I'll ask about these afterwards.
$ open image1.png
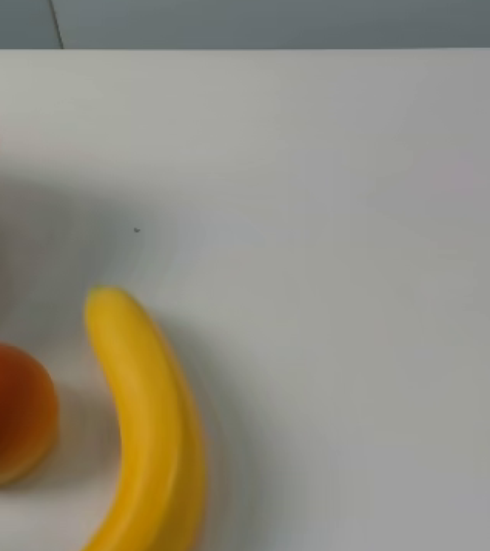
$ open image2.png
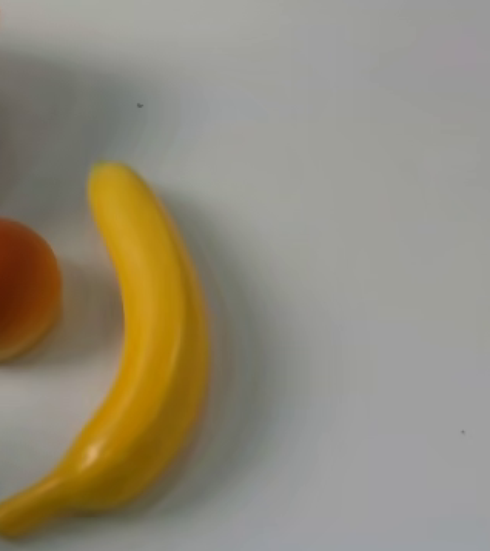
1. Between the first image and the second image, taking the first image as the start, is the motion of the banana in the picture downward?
No
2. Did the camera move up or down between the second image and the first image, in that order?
Up
